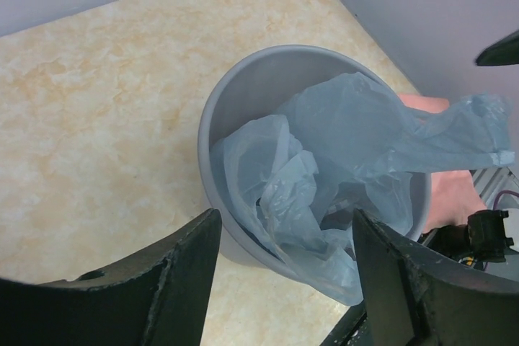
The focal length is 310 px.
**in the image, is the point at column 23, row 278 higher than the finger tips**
no

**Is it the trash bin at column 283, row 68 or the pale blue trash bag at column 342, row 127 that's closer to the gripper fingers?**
the pale blue trash bag

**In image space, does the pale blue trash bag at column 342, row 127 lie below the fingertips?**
no

